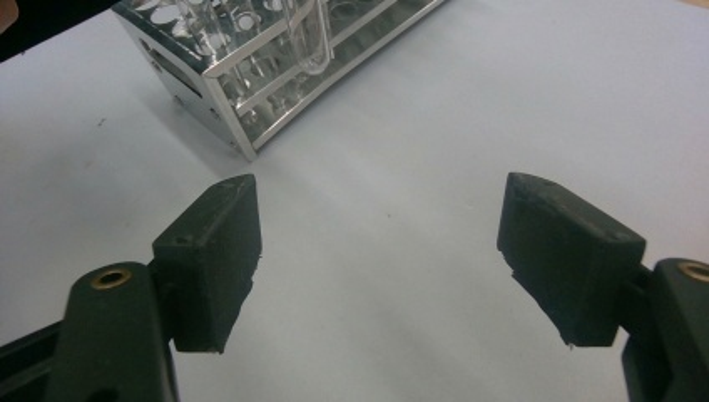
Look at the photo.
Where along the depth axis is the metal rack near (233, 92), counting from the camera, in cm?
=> 20.2
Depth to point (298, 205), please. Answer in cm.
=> 21.8
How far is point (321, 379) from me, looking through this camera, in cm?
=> 16.7
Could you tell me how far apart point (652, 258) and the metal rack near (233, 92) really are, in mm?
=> 234
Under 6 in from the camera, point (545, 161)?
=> no
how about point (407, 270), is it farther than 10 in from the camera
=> no
